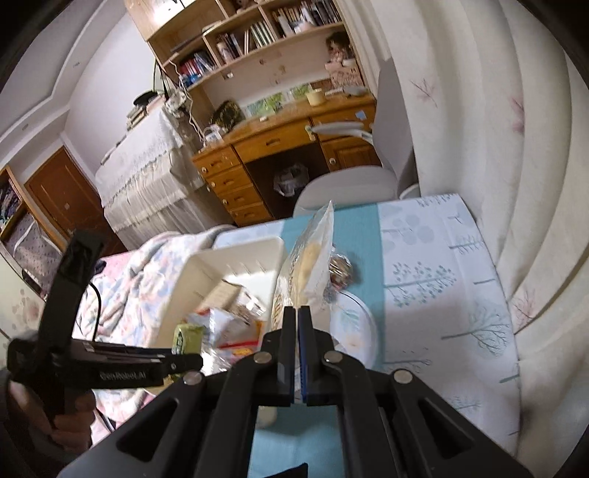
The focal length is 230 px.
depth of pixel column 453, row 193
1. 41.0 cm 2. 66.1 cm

1. 41.0 cm

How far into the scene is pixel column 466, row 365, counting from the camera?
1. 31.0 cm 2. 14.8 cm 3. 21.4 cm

3. 21.4 cm

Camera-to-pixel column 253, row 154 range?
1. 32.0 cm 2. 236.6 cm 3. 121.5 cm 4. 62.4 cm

3. 121.5 cm

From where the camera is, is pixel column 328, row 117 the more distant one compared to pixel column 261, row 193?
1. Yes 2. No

2. No

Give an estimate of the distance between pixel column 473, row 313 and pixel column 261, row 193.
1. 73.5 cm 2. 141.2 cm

2. 141.2 cm

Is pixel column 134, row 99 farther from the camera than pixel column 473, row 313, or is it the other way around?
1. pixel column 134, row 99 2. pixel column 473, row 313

1. pixel column 134, row 99

